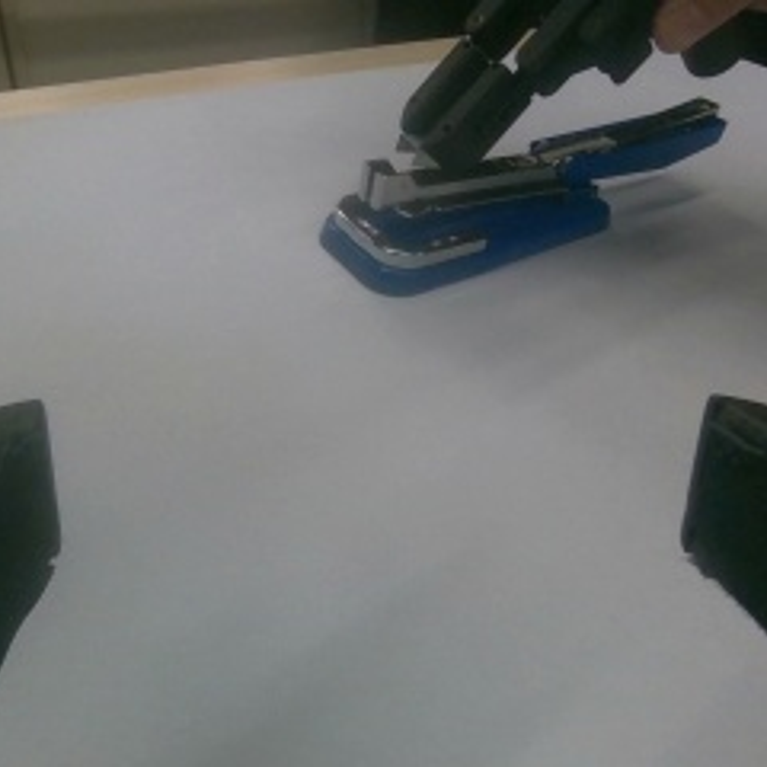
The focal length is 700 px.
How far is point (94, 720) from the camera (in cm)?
14.8
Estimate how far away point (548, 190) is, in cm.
30.3
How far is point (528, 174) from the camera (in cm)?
29.6
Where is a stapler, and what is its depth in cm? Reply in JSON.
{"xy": [442, 218], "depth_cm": 27.9}
